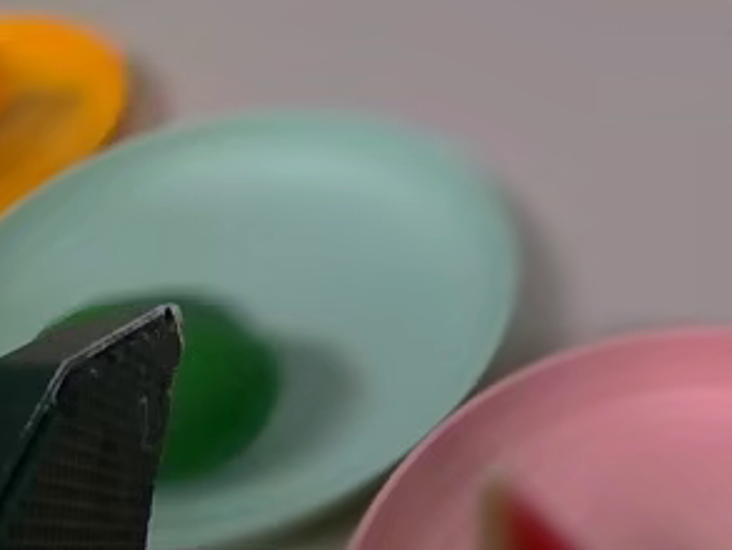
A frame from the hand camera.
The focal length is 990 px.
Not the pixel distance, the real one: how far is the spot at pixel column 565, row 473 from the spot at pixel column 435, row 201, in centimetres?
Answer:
Around 12.4 centimetres.
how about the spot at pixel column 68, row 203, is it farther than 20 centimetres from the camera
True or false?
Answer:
True.
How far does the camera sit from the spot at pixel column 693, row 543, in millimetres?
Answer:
Around 241 millimetres.
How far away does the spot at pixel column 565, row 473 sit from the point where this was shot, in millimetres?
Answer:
Around 257 millimetres.
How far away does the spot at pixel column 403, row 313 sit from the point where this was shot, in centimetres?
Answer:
Around 32.3 centimetres.
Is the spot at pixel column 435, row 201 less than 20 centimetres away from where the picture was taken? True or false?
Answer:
False.
